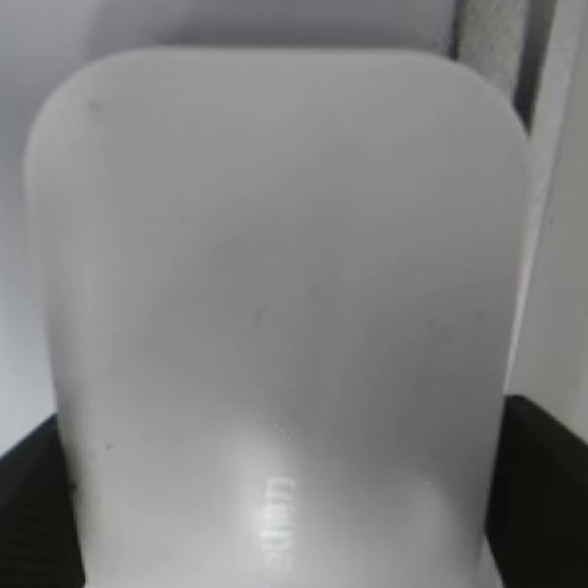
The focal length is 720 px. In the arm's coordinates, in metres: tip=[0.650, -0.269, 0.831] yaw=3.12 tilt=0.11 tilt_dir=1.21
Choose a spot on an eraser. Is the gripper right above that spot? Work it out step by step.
Eraser: at (274, 354)
Where the gripper would land: (292, 448)
Gap right in the picture ≈ -0.003 m
Gap up in the picture ≈ 0.028 m
Picture right, in the arm's axes = (cos(yaw), sin(yaw)) = (cos(3.12), sin(3.12)) = (-1.000, 0.022)
Picture up, in the arm's axes = (-sin(yaw), cos(yaw)) = (-0.022, -1.000)
Move = gap right × picture right + gap up × picture up = -0.003 × (-1.000, 0.022) + 0.028 × (-0.022, -1.000) = (0.002, -0.028) m
New position = tip + move = (0.650, -0.269) + (0.002, -0.028) = (0.652, -0.297) m
Distance to move = √(0.002² + (-0.028)²) = 0.028 m
Lined up (within 0.02 m)? 0.028 ≥ 0.02, so no
